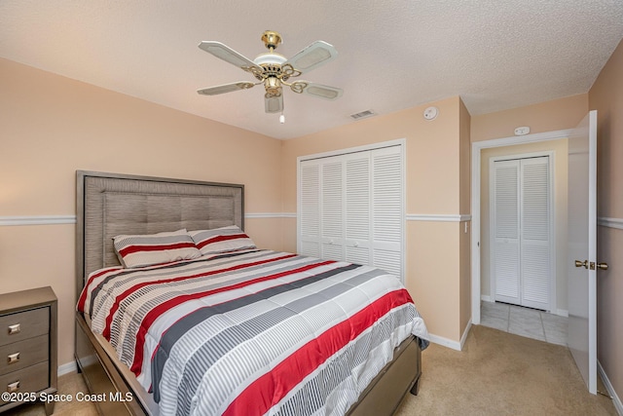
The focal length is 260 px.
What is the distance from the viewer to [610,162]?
1.96 metres

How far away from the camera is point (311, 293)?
156 cm

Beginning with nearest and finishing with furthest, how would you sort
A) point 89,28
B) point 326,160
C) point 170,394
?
point 170,394, point 89,28, point 326,160

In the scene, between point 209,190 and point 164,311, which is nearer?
point 164,311

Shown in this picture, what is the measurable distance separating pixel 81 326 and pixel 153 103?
7.24 ft

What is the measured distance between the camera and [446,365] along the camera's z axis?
2318 mm

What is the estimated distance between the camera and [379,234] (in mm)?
3227

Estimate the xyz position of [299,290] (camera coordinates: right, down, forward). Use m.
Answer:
(-0.08, 0.51, 1.61)

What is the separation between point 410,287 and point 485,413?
49.8 inches

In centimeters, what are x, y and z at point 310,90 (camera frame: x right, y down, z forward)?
(-1, -81, 178)

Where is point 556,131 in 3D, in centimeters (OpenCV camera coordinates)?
(250, -78, 266)

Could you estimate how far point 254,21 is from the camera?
5.26 feet

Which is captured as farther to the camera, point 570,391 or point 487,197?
point 487,197

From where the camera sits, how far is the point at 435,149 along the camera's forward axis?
2764 mm

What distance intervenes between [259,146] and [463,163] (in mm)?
2716

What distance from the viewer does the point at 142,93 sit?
2.58 m

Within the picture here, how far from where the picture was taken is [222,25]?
1645 millimetres

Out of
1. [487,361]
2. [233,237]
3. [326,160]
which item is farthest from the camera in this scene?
[326,160]

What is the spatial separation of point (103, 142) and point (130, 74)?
0.72 metres

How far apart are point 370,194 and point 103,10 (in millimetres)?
2818

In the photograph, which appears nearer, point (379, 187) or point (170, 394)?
point (170, 394)

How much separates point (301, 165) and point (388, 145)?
4.75 ft

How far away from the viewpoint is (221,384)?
911 mm
